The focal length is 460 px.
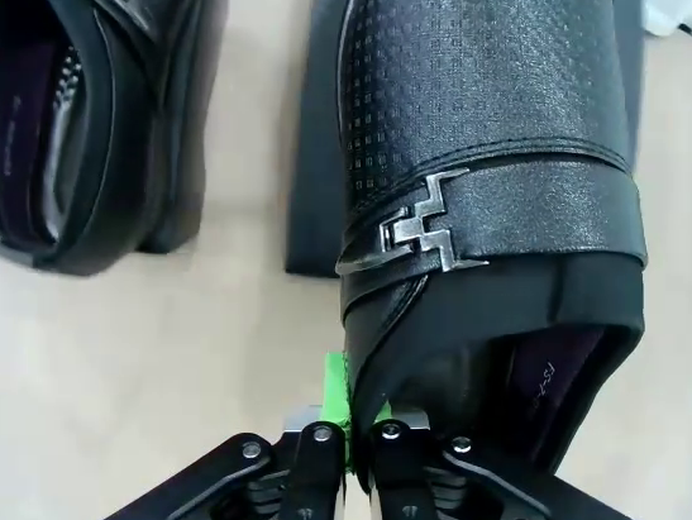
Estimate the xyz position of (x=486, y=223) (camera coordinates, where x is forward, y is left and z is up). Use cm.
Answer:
(9.5, -3.0, 0.8)

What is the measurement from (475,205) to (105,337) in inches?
11.47

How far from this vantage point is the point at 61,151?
7.40 inches

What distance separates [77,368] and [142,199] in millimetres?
180

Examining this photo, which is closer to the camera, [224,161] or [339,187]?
[339,187]

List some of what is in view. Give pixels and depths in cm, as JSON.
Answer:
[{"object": "silver zigzag buckle", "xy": [413, 227], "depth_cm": 10.1}, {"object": "black stand", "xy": [316, 141], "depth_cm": 23.6}, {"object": "black shoe", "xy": [494, 141], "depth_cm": 9.7}]

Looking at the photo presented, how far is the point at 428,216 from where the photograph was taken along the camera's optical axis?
100mm

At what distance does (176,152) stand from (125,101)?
6.9 cm

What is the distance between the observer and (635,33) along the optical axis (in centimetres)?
22.8

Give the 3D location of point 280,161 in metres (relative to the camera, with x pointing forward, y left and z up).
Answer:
(0.309, 0.045, 0.068)

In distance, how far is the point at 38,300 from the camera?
0.29m

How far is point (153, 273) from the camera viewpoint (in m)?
0.30

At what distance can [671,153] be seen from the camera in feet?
1.13

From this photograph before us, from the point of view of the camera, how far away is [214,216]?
0.30 meters

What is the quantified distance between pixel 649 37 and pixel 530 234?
425 mm

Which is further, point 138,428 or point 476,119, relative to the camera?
point 138,428

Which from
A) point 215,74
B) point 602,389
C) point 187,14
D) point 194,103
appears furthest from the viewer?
point 602,389

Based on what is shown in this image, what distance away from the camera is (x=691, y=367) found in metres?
0.34
